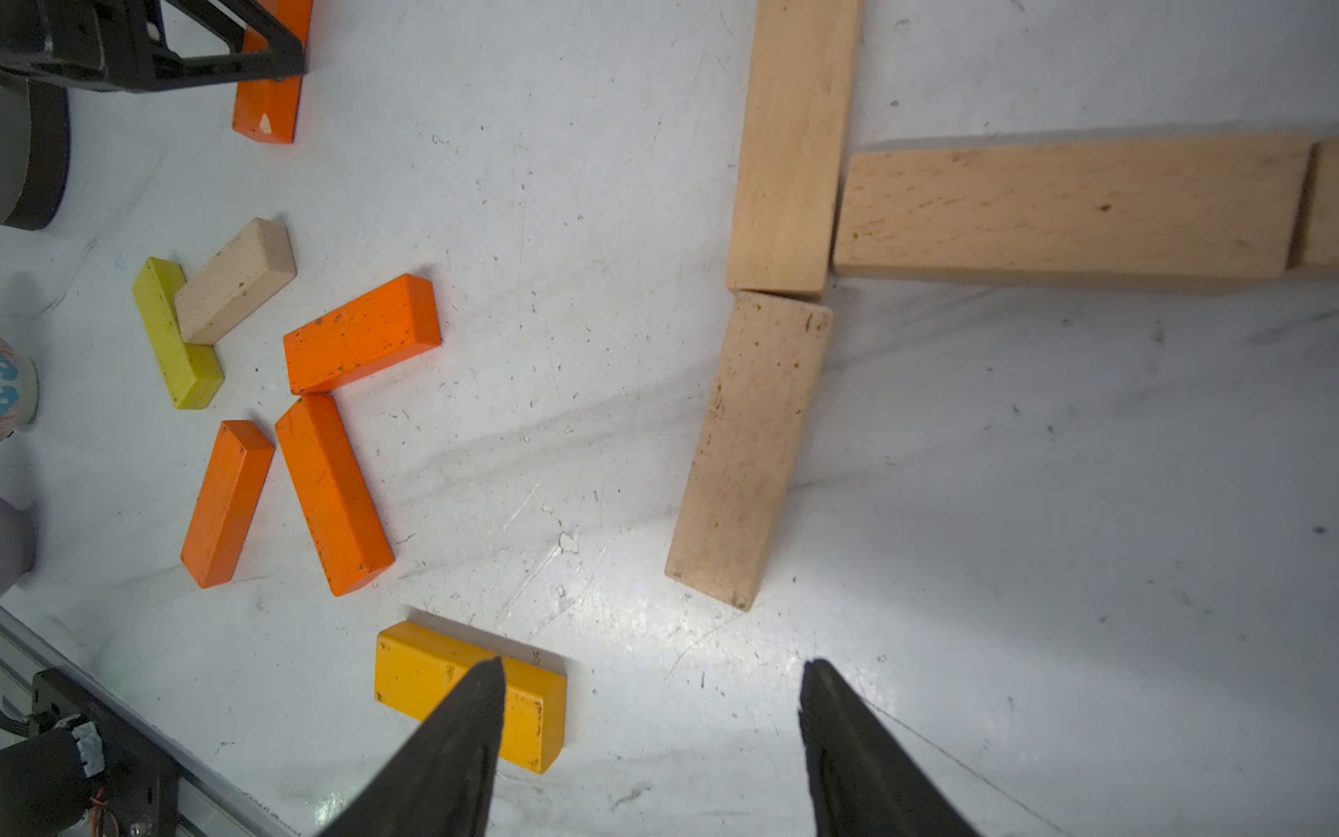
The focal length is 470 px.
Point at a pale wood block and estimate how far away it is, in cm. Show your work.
Position in the image: (778, 333)
Opposite edges: (709, 595), (787, 298)
Size in the image = √((787 - 709)² + (595 - 298)²) = 307 px
Physical size ≈ 8.8 cm
Distance from the camera = focal length · physical size / size in the image = 470 · 8.8 / 307 = 13.5 cm
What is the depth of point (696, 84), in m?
0.163
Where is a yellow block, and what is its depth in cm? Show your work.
Position in the image: (192, 376)
Opposite edges: (149, 258), (204, 406)
Size in the image = √((204 - 149)² + (406 - 258)²) = 158 px
Physical size ≈ 9.3 cm
Distance from the camera = focal length · physical size / size in the image = 470 · 9.3 / 158 = 27.7 cm
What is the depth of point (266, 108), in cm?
24.0
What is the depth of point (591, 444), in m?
0.180
